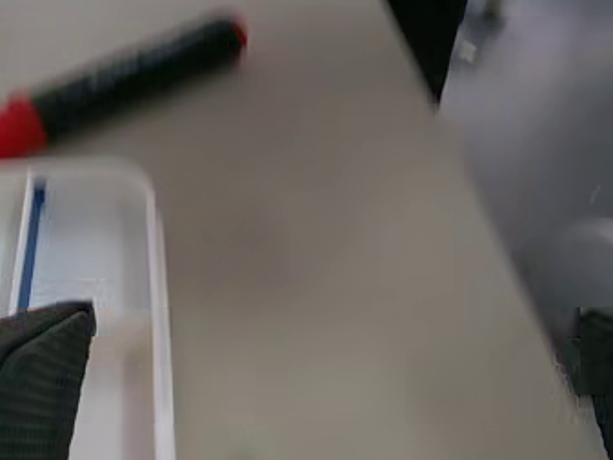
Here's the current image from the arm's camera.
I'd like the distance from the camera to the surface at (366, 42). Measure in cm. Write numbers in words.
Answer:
Thirty-one centimetres.
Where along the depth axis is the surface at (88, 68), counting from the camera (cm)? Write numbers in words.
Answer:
Twenty-eight centimetres.
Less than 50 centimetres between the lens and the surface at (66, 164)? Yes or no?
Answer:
Yes.
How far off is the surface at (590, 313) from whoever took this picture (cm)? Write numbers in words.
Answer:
Ten centimetres.
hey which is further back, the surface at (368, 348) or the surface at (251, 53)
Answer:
The surface at (251, 53).
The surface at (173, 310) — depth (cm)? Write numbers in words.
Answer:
Twenty centimetres.
